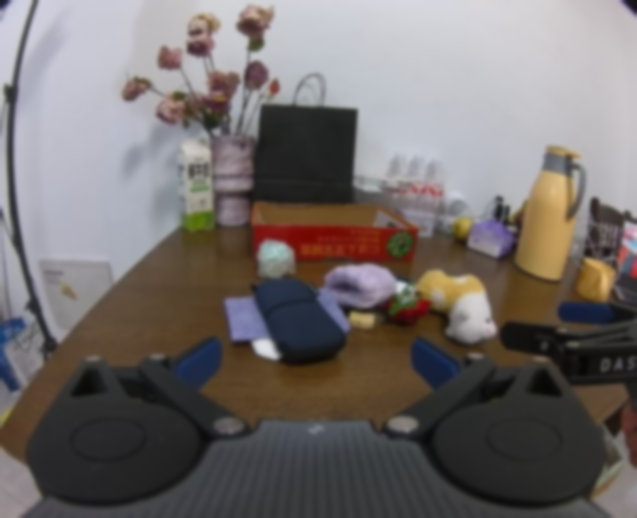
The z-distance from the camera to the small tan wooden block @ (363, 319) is 35.8 cm.
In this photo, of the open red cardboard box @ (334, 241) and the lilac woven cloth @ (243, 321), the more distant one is the open red cardboard box.
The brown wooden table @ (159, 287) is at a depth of 42.1 cm.
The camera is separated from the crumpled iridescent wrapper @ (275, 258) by 45.5 cm.
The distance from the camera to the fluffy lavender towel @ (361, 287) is 35.2 cm.
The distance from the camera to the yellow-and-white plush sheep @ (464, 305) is 33.6 cm.
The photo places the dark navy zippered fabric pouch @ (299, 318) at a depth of 30.9 cm.
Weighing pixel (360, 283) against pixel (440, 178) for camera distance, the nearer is pixel (360, 283).
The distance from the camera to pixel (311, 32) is 67.0 cm.
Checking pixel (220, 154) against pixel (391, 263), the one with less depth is pixel (391, 263).
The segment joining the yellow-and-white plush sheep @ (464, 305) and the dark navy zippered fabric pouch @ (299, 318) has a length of 20.4 cm.
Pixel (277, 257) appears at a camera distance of 45.6 cm.
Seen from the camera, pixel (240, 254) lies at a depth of 57.5 cm.
